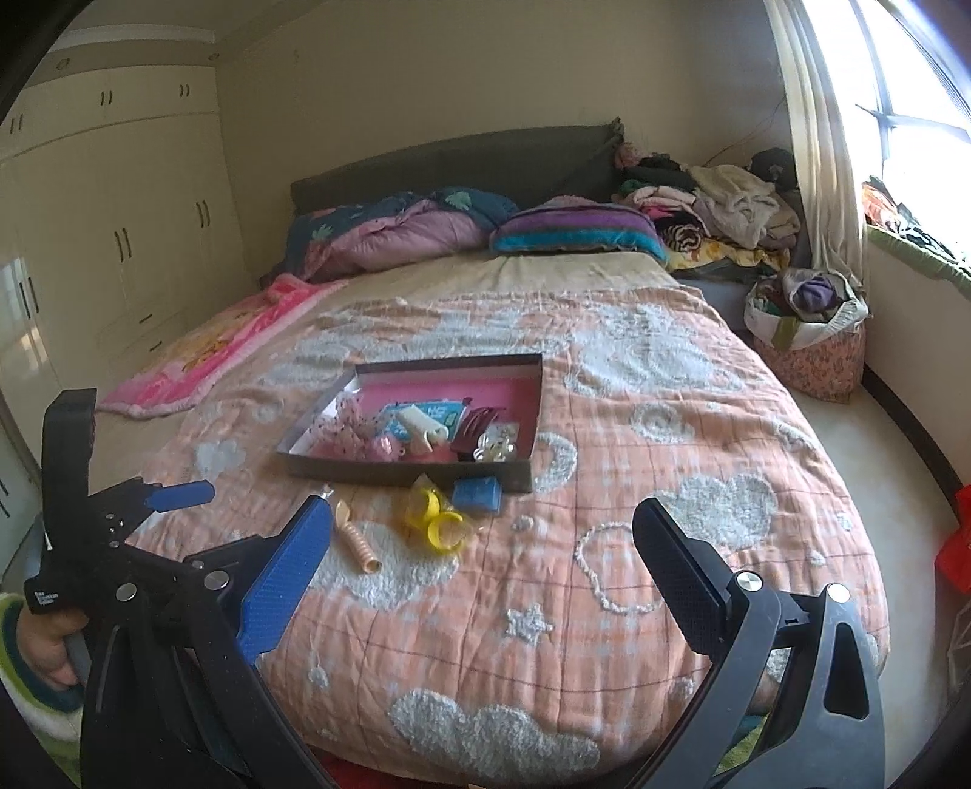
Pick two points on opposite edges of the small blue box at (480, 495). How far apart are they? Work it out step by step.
Actual size ≈ 4.5 cm
Opposite edges: (451, 496), (501, 495)
Size in pixels = √((501 - 451)² + (496 - 495)²) = 50 px
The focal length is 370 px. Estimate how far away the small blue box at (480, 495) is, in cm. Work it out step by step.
Distance from the camera = focal length · actual size / size in pixels = 370 · 4.5 / 50 = 33.3 cm
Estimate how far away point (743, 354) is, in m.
0.486
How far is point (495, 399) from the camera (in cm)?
49.1
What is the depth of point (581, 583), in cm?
25.7
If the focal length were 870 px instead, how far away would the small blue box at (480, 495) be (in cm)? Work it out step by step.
Distance from the camera = focal length · actual size / size in pixels = 870 · 4.5 / 50 = 78.3 cm
